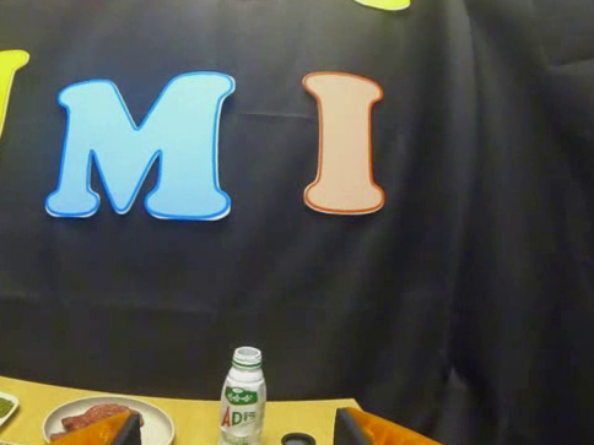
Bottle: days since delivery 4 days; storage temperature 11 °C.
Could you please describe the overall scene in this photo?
A yellowish tabletop holds a white and green bottle, a round plate with reddish-brown food on it, and a small dark round object. Behind it hangs a dark cloth decorated with large colourful cut-outs, including a blue letter M and a peach letter I. Orange gripper fingers show at the bottom edge.
How much distance separates the camera from the surface at x=487, y=38?
76.3 cm
Need depth of the drink bottle seen at x=241, y=403 from the camera.
45.6 cm
From this vantage point, how far off is the surface at x=581, y=271?
56.6 cm
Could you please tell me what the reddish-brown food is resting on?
A round plate.
Please give distance of the surface at x=518, y=174 from the drink bottle seen at x=241, y=403.
68.5 cm
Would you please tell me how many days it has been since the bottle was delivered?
It has been 4 days since the bottle was delivered.
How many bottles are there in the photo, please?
There is one bottle.
